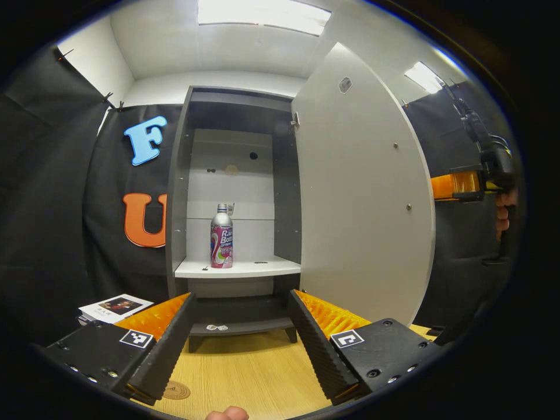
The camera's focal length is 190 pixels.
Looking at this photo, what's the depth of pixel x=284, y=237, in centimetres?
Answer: approximately 64.1 cm
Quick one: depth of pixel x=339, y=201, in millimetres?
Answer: approximately 376 mm
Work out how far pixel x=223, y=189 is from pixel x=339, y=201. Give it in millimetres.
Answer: approximately 463 mm
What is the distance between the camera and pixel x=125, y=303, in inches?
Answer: approximately 15.9 in
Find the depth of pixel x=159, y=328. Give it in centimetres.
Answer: approximately 7.2 cm
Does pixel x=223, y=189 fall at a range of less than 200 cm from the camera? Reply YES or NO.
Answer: YES
